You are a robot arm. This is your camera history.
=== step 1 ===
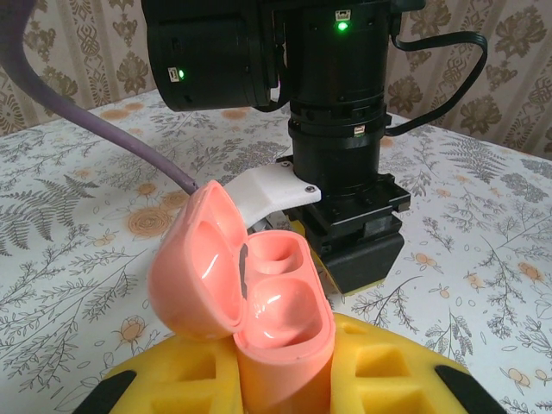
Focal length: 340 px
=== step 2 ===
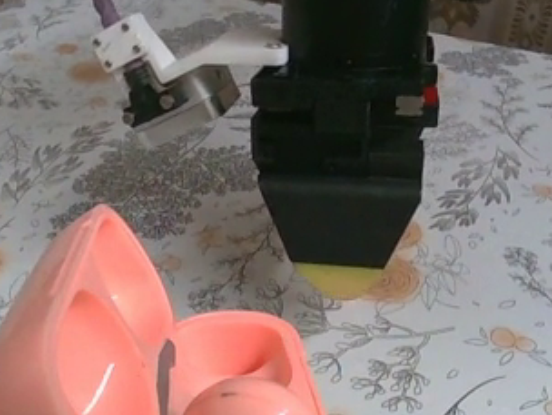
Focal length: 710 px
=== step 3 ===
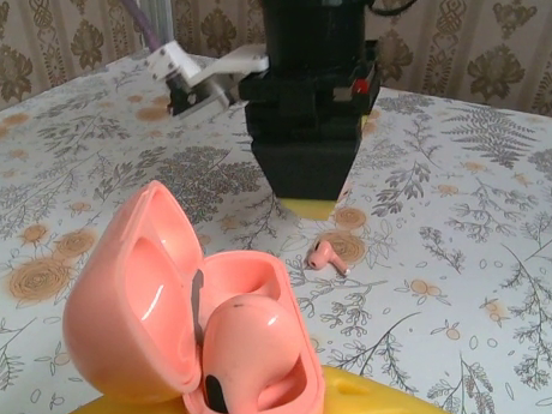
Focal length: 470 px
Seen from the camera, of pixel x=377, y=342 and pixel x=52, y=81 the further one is pixel x=52, y=81.
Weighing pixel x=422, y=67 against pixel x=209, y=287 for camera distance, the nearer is pixel x=209, y=287.
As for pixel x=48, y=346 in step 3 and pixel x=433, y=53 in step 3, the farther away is pixel x=433, y=53 in step 3.
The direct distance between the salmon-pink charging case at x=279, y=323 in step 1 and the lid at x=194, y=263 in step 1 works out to 0.026 meters.
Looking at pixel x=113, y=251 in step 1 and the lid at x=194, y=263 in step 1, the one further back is pixel x=113, y=251 in step 1.
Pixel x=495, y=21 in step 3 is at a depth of 0.600 meters.
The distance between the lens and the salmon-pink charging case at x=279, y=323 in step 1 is 0.074 meters.
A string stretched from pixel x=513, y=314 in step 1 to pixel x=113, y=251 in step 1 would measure 0.348 meters.
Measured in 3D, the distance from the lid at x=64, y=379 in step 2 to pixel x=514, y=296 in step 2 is 0.316 meters.
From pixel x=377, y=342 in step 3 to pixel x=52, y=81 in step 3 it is 0.591 meters.
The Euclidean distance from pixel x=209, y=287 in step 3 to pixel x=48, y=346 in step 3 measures 0.223 meters.
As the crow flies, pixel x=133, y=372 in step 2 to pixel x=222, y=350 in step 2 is 0.034 meters.
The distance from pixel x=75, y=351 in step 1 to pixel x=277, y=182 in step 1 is 0.174 meters.
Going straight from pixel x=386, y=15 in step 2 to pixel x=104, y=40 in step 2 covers 0.107 meters.
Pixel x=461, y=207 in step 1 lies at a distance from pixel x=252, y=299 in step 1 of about 0.396 meters.
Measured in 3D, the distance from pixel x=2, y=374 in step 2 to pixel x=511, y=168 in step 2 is 0.425 meters.
